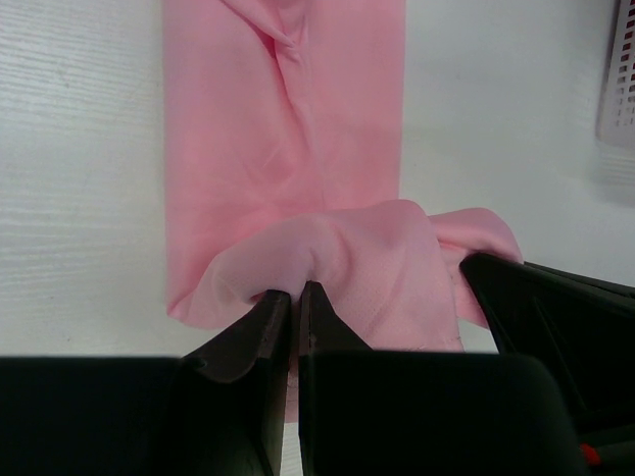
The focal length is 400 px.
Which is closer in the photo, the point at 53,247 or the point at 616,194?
the point at 53,247

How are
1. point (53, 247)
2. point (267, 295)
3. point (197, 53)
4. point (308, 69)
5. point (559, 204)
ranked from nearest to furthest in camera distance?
point (267, 295), point (53, 247), point (197, 53), point (308, 69), point (559, 204)

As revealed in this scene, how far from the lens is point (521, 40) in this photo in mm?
353

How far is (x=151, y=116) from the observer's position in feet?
0.740

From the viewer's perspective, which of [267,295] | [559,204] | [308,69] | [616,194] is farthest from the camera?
[616,194]

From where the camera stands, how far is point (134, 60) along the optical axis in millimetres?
218

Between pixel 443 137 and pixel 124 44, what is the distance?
0.238 m

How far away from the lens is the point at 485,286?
0.192 metres

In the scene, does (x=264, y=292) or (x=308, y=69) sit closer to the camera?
(x=264, y=292)

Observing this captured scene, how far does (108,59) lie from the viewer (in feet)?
0.694

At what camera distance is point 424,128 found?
31.7 cm

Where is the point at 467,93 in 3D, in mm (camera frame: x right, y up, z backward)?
(124, 120, -333)

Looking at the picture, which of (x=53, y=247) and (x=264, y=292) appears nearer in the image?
(x=264, y=292)

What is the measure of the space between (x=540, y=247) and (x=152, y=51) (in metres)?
0.388

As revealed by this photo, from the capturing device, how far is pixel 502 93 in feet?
1.155

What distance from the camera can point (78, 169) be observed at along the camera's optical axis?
0.697 feet

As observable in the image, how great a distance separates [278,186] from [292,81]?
0.217 feet

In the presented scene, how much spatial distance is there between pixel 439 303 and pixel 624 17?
0.419 meters

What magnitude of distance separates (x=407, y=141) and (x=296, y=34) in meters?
0.118

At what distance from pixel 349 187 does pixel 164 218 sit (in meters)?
0.130

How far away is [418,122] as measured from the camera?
314 millimetres

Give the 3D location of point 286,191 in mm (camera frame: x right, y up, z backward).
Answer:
(-21, 31, -265)

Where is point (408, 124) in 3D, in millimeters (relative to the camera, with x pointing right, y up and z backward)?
(70, 87, -310)
